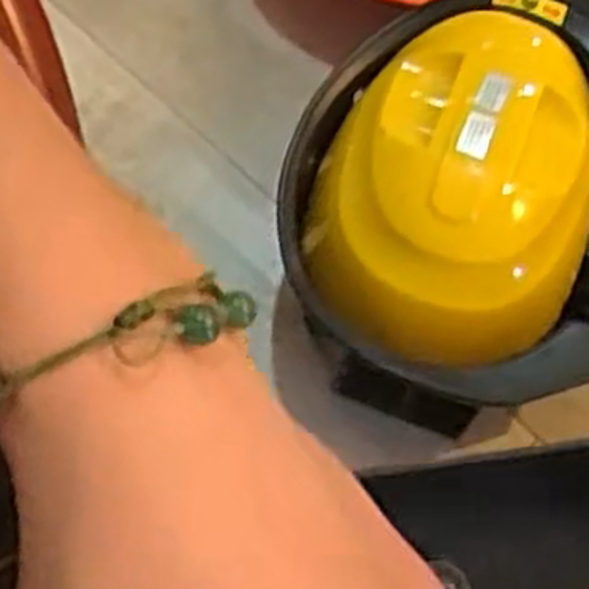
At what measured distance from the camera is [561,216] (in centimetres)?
71.6

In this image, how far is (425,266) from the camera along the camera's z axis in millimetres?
732

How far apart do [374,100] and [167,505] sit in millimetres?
592

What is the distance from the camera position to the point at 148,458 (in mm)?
200

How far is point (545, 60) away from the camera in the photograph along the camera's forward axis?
2.492 ft

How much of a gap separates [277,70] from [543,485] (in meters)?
0.681

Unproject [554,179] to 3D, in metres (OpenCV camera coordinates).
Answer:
(0.176, -0.077, 0.727)

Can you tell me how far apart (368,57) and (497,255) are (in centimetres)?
18.1

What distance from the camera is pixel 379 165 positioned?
739 mm

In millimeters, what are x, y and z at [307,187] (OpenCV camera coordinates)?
(10, -79, 804)

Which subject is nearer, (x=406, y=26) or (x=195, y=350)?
(x=195, y=350)

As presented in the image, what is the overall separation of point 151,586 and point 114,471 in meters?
0.020

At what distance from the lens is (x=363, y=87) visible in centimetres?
78.4

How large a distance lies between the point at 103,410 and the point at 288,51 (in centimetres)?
74.2

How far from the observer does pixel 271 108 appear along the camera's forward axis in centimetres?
90.5

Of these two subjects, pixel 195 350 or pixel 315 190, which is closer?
pixel 195 350

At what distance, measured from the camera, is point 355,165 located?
29.72 inches

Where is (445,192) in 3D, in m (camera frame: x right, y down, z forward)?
(0.097, -0.066, 0.698)

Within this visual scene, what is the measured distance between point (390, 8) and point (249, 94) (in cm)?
15.3

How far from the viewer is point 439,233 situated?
2.324 feet

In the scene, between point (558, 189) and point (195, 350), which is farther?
point (558, 189)
